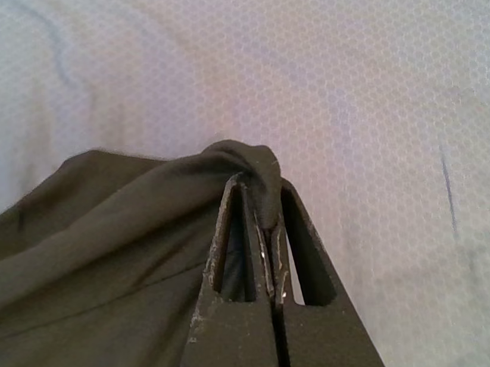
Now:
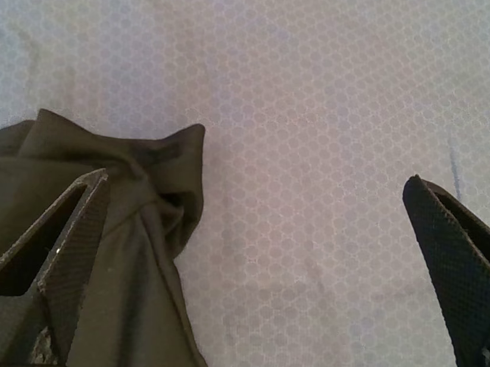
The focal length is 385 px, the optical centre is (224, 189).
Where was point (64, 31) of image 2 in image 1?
[114, 75]
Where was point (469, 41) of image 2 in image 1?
[458, 59]
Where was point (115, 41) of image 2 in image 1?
[155, 80]
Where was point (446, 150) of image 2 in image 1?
[438, 155]
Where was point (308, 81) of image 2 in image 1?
[314, 103]
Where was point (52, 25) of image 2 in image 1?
[105, 71]
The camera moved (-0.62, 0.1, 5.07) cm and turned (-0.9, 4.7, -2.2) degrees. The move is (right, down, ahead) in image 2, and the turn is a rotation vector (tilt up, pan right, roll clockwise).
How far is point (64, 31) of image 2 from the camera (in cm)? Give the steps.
Match in image 1: (114, 75)
Lens distortion: small
Without the rotation = (114, 75) rotated by (0.9, -4.7, 2.2) degrees = (83, 60)
Parallax in y = 60 - 31 = 29 px
Pixels from centre = 60 - 189 = -129 px
Depth = (focal length * move down - pixels from centre * move ahead) / parallax = (385 * 0.1 - (-129) * 5.07) / 29 = (38.5 - (-654.03)) / 29 = 692.53 / 29 = 23.9 cm
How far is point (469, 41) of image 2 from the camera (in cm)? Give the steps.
Match in image 1: (458, 59)
Lens distortion: small
Without the rotation = (458, 59) rotated by (0.9, -4.7, 2.2) degrees = (422, 66)
Parallax in x = 422 - 469 = -47 px
Pixels from centre = 422 - 224 = 198 px
Depth = (focal length * move right - pixels from centre * move ahead) / parallax = (385 * (-0.62) - 198 * 5.07) / (-47) = (-238.7 - 1003.86) / (-47) = -1242.56 / (-47) = 26.4 cm
